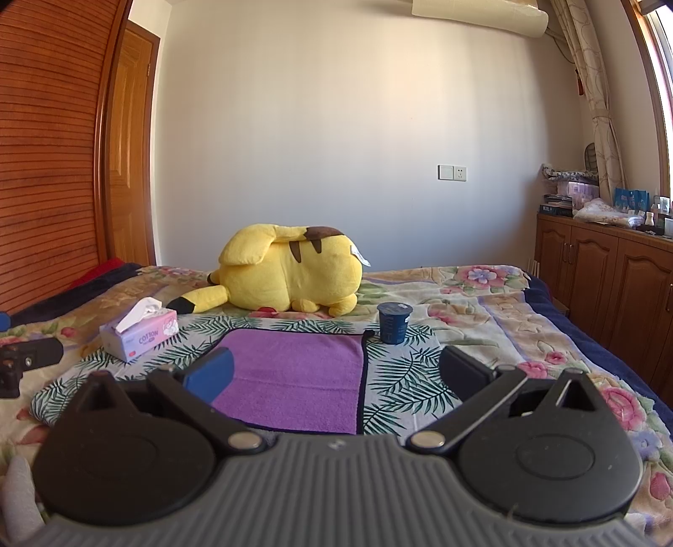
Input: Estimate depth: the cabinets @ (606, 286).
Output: ~98.1 centimeters
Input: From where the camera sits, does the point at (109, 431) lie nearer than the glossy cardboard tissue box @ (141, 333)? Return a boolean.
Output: true
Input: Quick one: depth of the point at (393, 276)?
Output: ~102.5 centimeters
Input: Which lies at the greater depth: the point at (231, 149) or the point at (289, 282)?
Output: the point at (231, 149)
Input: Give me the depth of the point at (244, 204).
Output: ~179.8 centimeters
